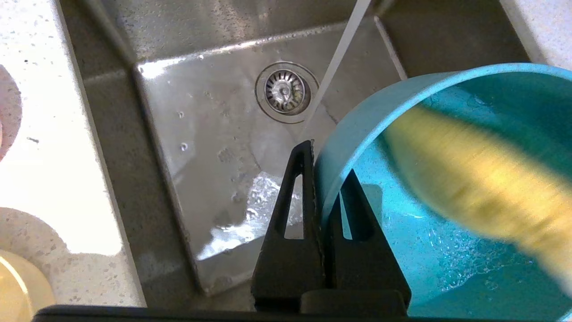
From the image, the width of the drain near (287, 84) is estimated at 4 in.
